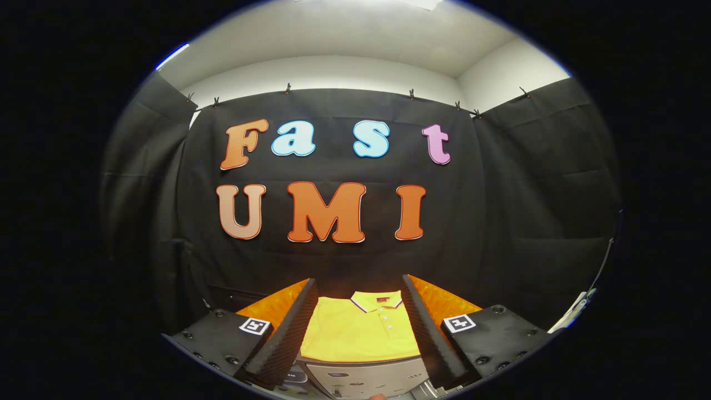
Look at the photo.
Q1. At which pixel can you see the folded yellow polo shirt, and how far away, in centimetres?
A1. [357, 328], 36.6 cm

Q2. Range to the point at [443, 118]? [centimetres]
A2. 105.6 cm

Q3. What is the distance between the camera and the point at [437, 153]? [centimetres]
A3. 100.7 cm

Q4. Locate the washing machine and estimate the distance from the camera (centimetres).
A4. I can't tell, because I don't see any washing machine.

